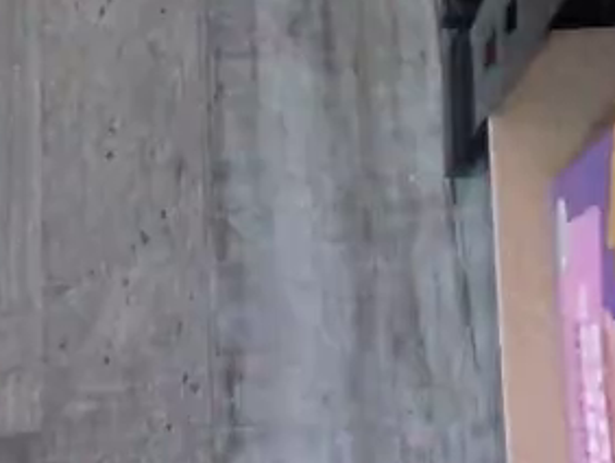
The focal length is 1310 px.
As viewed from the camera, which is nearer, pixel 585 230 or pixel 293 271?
pixel 585 230

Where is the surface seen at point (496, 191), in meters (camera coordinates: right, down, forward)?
(0.056, -0.012, 0.388)

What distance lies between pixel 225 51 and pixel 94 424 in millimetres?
136

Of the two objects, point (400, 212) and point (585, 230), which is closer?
point (585, 230)

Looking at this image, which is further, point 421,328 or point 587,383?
point 421,328

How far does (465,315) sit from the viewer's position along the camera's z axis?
1.494 feet

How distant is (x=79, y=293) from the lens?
0.453 metres

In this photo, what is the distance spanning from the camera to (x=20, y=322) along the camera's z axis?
0.451 meters

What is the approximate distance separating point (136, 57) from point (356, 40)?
0.078 metres

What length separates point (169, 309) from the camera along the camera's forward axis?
0.453 metres

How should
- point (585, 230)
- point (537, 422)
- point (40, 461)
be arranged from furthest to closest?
point (40, 461) > point (537, 422) > point (585, 230)

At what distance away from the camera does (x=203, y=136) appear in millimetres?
461

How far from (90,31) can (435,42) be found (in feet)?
0.402

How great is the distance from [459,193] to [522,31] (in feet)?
0.474

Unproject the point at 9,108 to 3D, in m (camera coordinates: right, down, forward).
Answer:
(-0.103, -0.043, 0.461)

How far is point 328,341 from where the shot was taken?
1.486 feet

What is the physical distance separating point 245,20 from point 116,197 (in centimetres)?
7.8

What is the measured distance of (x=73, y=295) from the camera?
0.453 meters

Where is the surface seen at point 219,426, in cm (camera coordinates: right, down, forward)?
(-3.0, 6.6, 44.8)

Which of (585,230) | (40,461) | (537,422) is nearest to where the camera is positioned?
(585,230)

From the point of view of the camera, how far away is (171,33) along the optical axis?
0.466 m

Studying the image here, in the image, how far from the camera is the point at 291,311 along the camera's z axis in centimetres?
45.4

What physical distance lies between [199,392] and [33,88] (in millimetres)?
120
